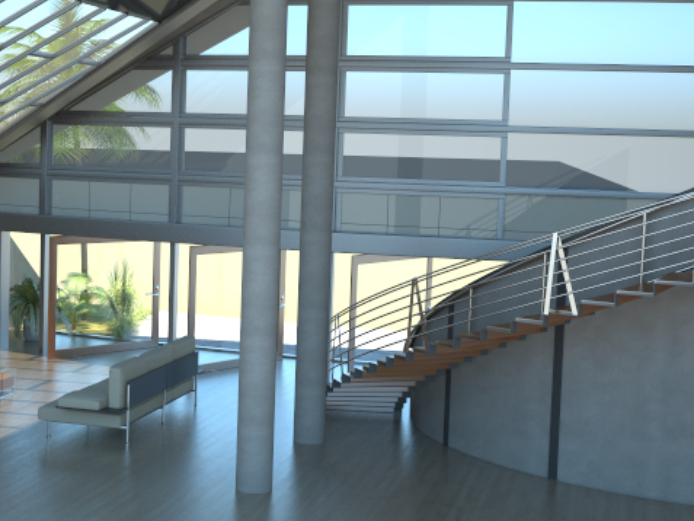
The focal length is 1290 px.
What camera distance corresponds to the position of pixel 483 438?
1503 centimetres

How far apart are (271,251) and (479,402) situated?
11.7 ft

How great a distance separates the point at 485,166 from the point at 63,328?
7181 mm

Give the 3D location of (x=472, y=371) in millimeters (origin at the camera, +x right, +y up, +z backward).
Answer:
(1440, -1290, -15174)

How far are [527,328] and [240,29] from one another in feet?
26.7

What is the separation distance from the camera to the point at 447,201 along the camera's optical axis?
18910 mm

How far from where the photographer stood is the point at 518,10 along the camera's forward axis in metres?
18.5

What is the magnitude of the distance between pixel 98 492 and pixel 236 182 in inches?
298

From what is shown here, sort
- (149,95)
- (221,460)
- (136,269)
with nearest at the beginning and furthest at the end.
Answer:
(221,460), (149,95), (136,269)

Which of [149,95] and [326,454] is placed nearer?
[326,454]

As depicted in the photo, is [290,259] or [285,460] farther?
[290,259]

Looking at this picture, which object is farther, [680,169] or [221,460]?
[680,169]

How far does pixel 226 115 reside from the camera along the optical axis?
19540 millimetres

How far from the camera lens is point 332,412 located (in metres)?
17.3

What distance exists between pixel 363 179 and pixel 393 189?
483 millimetres

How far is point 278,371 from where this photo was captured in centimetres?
2015

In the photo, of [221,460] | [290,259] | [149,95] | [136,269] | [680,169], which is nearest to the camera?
[221,460]

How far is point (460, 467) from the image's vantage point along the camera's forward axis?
14647 millimetres

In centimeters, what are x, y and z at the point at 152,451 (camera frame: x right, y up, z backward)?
(-223, -219, -1465)

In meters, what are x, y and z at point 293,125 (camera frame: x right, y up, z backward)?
(-0.81, 2.01, -19.22)

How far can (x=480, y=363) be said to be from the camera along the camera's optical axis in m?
15.0

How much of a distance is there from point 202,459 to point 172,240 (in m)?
5.88

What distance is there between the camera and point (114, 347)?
69.8 ft
